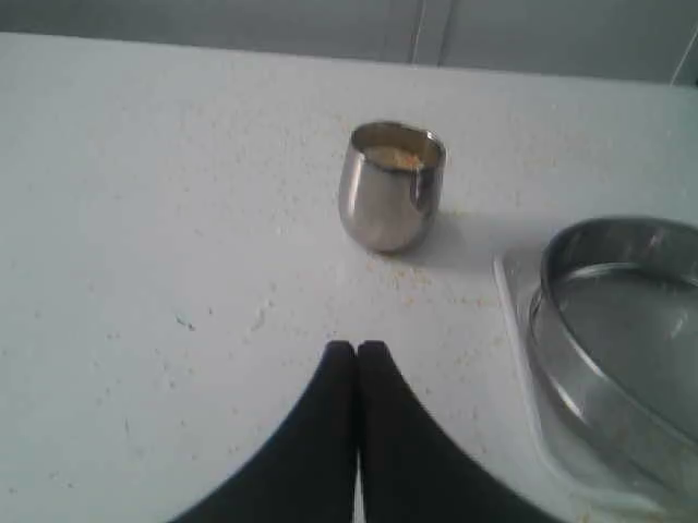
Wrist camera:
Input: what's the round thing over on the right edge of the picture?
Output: it's a round metal sieve or pan with a tall rim, sitting on a pale tray or board.
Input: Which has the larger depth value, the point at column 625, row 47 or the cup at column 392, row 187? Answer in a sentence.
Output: I'd go with the point at column 625, row 47.
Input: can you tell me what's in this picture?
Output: a robot's dark gripper points over a white surface scattered with crumbs, with a shiny metal cup and a round metal pan or sieve on it.
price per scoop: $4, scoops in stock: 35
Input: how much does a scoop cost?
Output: $4 per scoop
